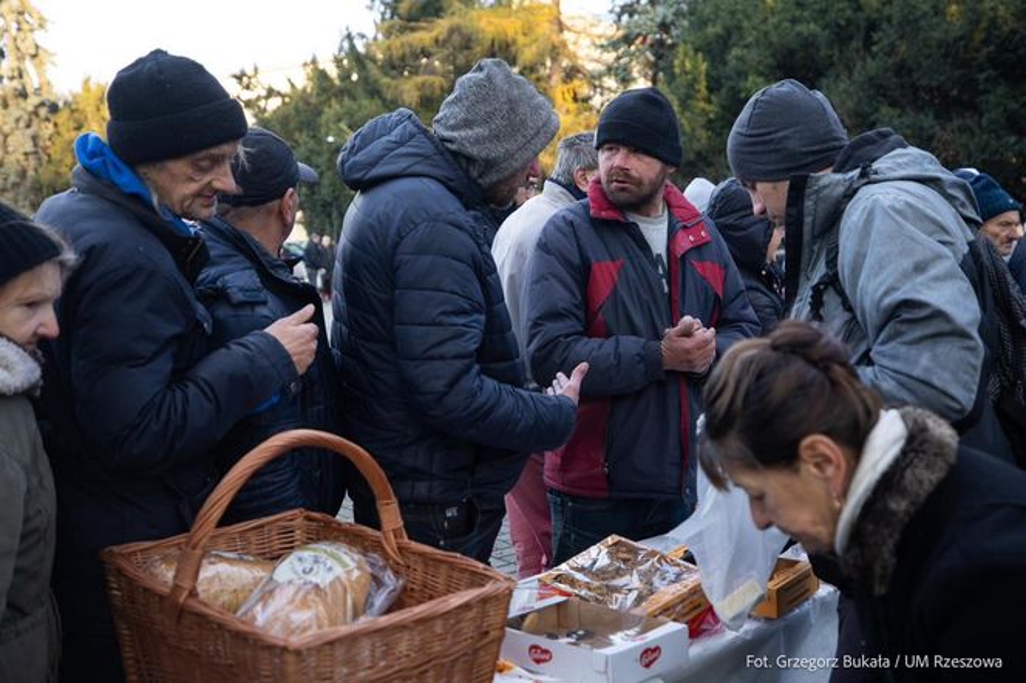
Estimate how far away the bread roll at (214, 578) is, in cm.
195.7
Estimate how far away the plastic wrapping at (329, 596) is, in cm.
187.7
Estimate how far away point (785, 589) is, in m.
2.670
